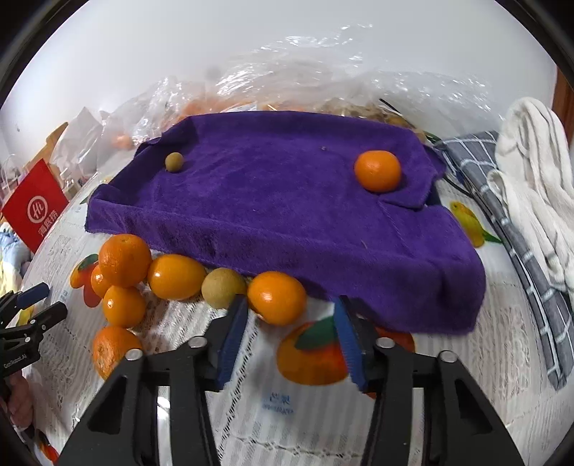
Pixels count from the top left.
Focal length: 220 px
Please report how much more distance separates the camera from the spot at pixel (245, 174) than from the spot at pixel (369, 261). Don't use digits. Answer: Eleven centimetres.
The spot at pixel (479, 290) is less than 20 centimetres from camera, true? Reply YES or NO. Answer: YES.
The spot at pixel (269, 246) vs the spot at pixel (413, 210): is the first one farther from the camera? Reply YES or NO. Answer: NO.
